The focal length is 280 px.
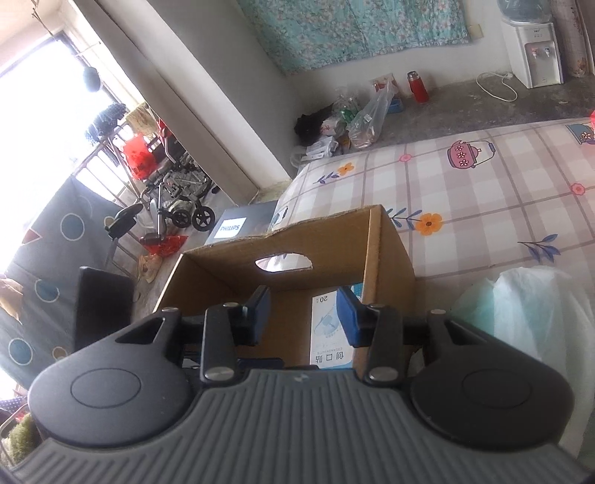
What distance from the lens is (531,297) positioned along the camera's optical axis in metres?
0.130

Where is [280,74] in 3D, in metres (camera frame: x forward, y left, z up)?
(1.848, 0.175, 1.154)

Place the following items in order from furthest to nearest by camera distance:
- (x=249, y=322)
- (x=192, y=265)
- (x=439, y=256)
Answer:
1. (x=192, y=265)
2. (x=439, y=256)
3. (x=249, y=322)

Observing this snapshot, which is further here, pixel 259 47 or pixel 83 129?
pixel 83 129

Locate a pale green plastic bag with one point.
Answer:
(528, 320)

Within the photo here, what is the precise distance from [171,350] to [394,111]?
173.3 centimetres

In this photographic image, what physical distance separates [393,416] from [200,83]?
5.819ft

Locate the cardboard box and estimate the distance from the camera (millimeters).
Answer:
(387,246), 227 millimeters

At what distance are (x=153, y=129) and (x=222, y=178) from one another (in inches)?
58.34

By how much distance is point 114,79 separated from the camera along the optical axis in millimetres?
2343

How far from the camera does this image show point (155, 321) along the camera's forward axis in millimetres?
77

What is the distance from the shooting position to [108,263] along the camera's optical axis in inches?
81.01

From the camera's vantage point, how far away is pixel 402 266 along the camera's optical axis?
10.22 inches

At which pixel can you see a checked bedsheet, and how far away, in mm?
[483,194], 322 mm

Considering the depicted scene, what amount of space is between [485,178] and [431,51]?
4.851ft

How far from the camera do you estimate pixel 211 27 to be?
53.68 inches

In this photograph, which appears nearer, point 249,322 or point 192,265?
point 249,322

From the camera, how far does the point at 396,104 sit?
4.885ft

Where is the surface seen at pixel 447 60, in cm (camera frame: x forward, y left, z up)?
(130.0, -86.4, 101.9)

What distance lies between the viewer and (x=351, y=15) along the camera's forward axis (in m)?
1.347
